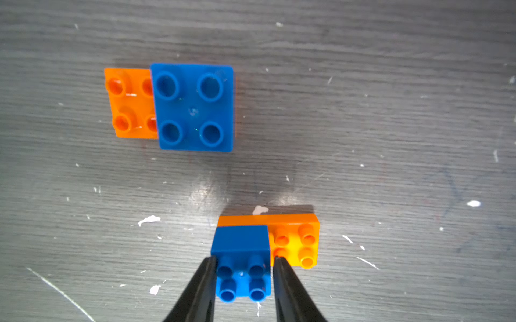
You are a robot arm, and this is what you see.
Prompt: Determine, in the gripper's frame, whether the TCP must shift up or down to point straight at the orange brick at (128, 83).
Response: Up

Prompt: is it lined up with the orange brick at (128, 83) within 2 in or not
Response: No

